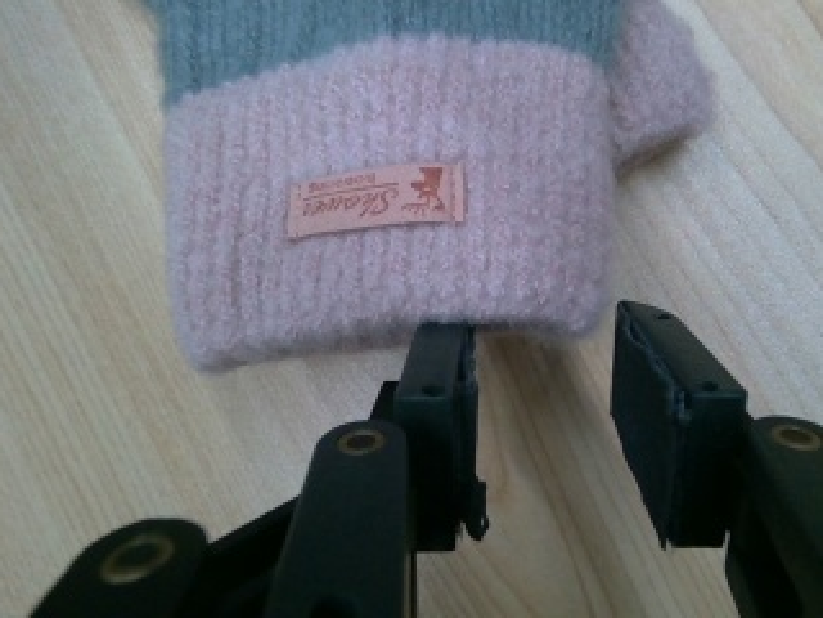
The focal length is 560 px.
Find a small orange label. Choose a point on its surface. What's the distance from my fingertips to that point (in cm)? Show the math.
Where the fingertips would meet: at (539, 341), depth ≈ 11.2 cm
Small orange label: at (374, 207), depth ≈ 10.4 cm
Forward = object depth - fingertip depth = 10.4 - 11.2 = -0.8 cm
Right of the fingertips ≈ -3.1 cm
Down from the fingertips ≈ -2.5 cm
Distance = √(forward² + right² + down²) = √((-0.8)² + (-3.1)² + (-2.5)²) = 4.1 cm
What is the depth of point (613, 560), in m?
0.123
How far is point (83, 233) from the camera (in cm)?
13.2
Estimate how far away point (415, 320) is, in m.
0.097
